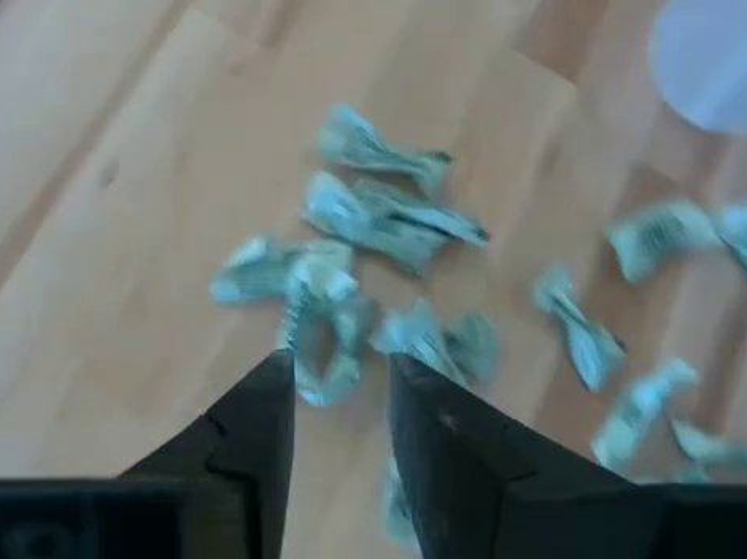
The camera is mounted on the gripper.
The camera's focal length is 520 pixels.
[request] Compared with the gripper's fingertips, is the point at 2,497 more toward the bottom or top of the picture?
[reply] bottom
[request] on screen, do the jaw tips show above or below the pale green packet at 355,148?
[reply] below
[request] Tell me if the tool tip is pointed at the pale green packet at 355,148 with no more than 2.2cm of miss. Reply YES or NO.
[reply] NO
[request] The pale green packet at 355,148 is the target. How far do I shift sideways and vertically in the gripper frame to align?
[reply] right: 1.3cm, up: 3.7cm
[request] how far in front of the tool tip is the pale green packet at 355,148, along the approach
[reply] 13.7cm
